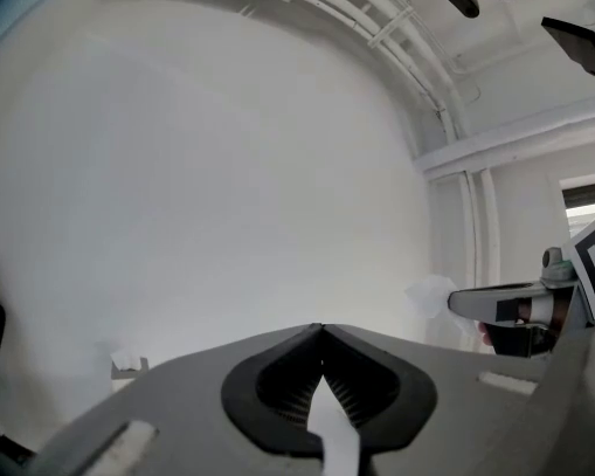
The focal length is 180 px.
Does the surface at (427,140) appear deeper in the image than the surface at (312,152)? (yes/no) yes
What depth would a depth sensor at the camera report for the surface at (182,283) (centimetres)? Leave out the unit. 47.2
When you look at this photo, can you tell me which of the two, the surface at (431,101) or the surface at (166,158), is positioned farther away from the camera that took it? surface at (431,101)
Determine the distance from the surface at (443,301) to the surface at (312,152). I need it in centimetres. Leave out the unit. 73.6
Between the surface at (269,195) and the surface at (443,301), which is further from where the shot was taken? surface at (269,195)
